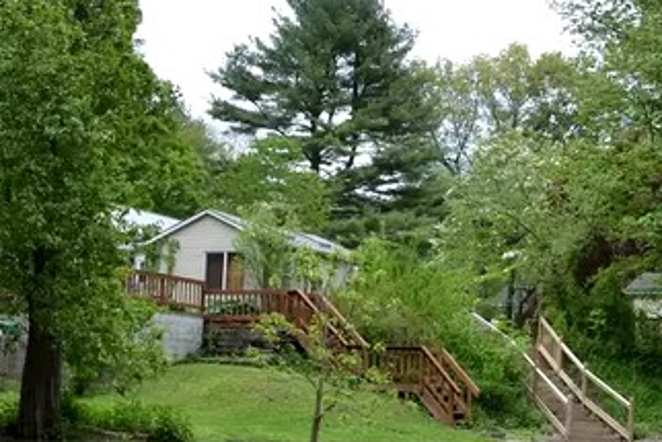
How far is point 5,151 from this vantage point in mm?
18541

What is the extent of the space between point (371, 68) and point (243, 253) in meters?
22.0

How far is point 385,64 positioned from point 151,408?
3941cm

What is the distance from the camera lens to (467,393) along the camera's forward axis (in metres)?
30.1

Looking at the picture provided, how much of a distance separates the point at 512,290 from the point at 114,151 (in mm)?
23715

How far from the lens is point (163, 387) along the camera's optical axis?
99.0 feet

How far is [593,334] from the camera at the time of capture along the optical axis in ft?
118

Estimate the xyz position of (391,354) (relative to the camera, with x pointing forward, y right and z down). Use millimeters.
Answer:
(31100, 1525, 3405)

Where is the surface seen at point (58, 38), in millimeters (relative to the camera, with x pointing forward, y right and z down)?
(18650, -4198, -2827)

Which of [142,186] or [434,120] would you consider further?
[434,120]

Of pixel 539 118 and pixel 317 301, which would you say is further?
pixel 539 118

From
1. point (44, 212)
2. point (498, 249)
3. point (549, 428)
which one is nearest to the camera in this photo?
point (44, 212)

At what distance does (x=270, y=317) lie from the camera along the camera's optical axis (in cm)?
2430

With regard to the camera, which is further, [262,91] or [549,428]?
[262,91]

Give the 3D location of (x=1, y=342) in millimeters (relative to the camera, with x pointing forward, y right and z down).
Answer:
(30069, -8385, 3057)

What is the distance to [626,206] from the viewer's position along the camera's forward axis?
35.0m

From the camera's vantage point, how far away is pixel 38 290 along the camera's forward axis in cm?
1945

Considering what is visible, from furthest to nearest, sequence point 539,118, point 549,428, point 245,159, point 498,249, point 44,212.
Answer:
point 539,118 > point 245,159 > point 498,249 > point 549,428 > point 44,212

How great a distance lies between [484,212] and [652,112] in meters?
5.68

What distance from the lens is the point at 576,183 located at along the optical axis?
35362mm

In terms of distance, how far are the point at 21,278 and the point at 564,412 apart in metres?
15.9

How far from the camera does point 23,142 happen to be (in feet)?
61.0

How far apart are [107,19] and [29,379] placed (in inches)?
248
